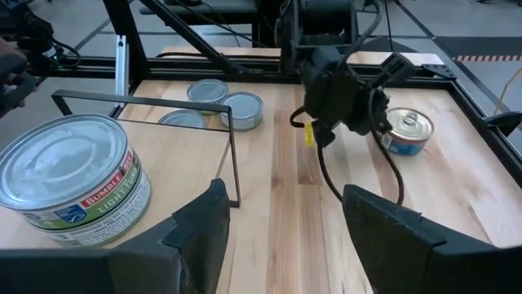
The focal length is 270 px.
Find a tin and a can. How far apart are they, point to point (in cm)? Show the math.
Tin: at (69, 164), depth ≈ 18.2 cm
Can: at (404, 140), depth ≈ 44.4 cm
Difference in the image plane ≈ 37.3 cm
Depth difference = 44.4 - 18.2 = 26.2 cm
Distance = √(difference in the image plane² + depth difference²) = √(37.3² + 26.2²) = 45.6 cm
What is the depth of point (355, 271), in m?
0.332
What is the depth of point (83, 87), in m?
0.621
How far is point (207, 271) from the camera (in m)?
0.078
